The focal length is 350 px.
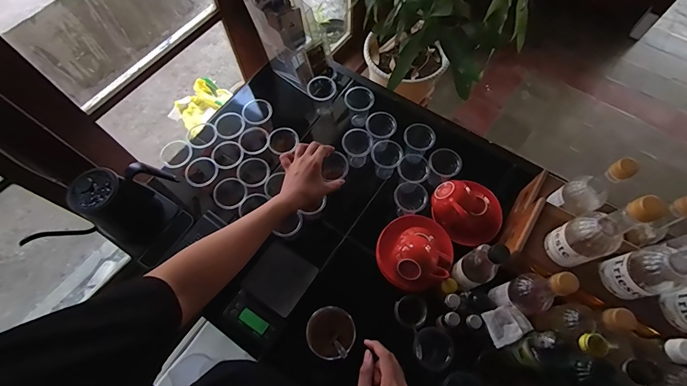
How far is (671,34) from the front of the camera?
81.63 inches

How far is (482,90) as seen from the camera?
200.7cm

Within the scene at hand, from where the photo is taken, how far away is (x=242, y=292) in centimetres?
76.3

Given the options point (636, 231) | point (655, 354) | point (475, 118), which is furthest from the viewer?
point (475, 118)

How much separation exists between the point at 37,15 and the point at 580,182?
7.918 ft

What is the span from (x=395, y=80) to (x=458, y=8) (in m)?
0.234

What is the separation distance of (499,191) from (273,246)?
58.4 cm

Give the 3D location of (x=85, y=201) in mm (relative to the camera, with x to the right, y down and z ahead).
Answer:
(-495, 15, 669)

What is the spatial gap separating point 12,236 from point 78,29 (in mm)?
1127

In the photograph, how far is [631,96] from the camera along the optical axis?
2079 mm

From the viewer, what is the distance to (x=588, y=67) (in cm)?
202.7

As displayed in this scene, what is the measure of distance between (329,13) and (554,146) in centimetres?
161.7

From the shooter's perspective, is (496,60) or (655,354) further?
(496,60)

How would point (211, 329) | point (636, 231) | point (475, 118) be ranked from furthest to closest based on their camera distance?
point (475, 118), point (211, 329), point (636, 231)

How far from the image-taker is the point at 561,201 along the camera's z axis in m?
0.666

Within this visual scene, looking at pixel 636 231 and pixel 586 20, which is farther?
pixel 586 20

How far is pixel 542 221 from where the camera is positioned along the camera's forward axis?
615 millimetres

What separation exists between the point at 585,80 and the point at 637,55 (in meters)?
0.436

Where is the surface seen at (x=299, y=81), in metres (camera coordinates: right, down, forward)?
(-0.121, -0.307, 0.957)

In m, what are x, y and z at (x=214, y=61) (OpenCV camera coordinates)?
(-0.811, -0.823, 2.186)

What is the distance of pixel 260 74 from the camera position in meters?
1.030

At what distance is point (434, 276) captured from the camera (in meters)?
0.695

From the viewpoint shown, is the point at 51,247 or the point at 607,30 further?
the point at 607,30
